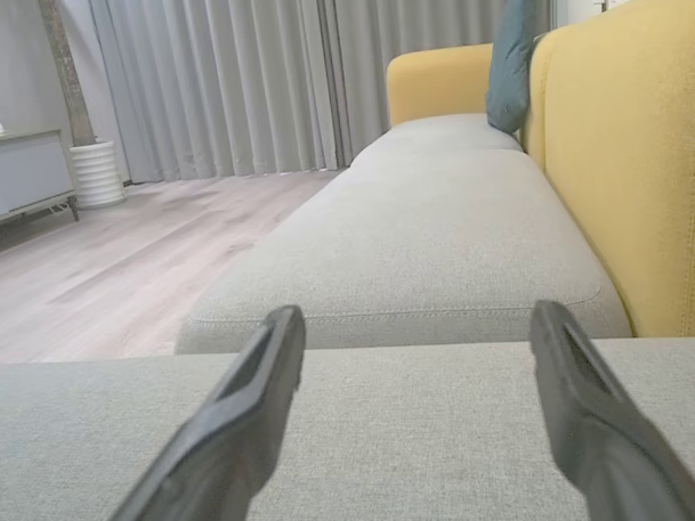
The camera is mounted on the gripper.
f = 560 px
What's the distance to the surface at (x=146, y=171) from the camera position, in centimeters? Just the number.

426.7

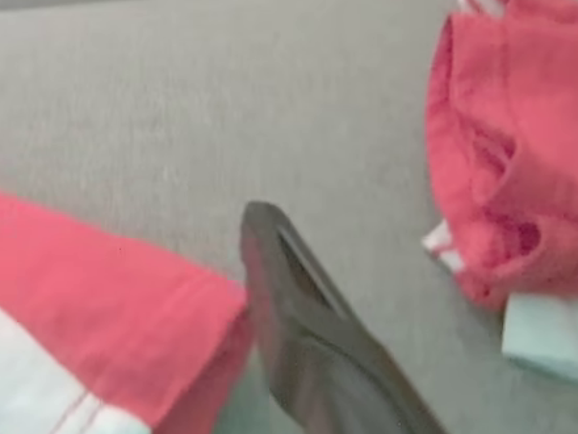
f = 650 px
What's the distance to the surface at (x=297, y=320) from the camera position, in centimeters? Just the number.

8.9

